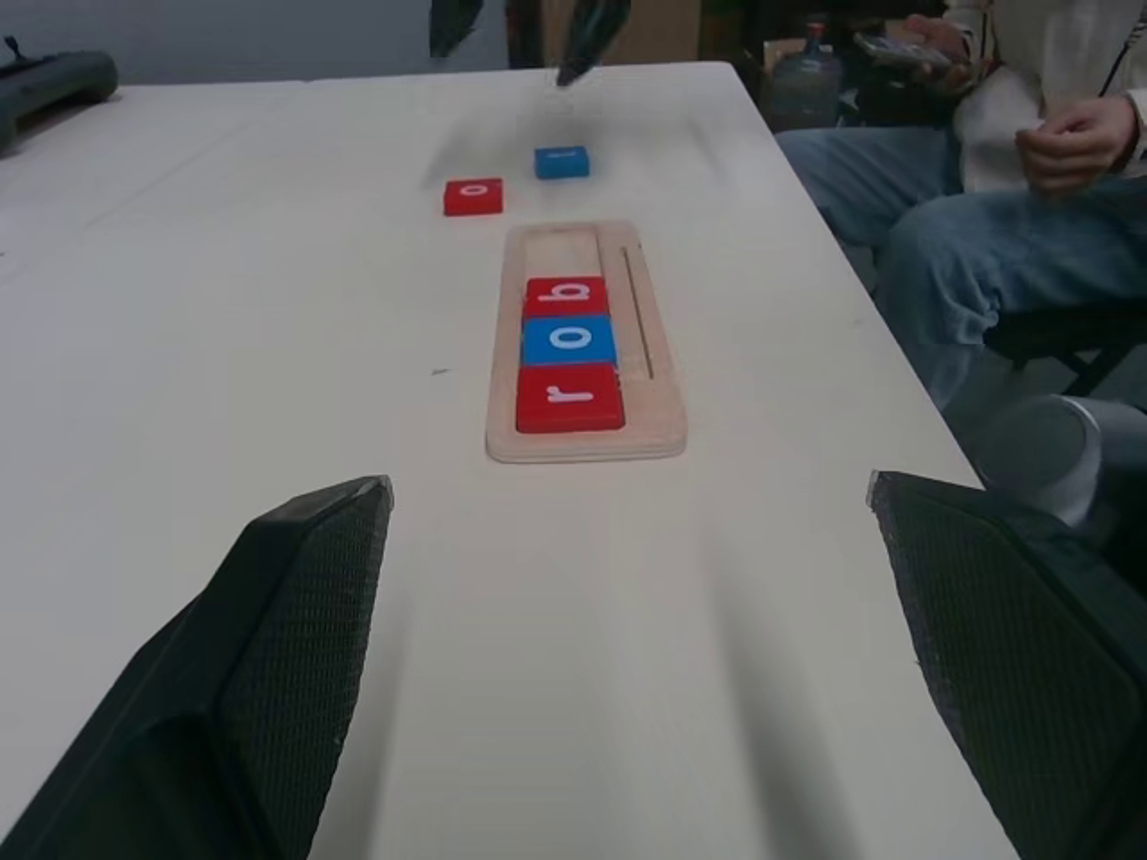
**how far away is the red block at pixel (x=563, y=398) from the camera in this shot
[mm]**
The depth is 226 millimetres.

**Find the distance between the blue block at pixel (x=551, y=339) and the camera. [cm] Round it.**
Depth: 25 centimetres.

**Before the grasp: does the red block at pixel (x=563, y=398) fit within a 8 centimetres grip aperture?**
yes

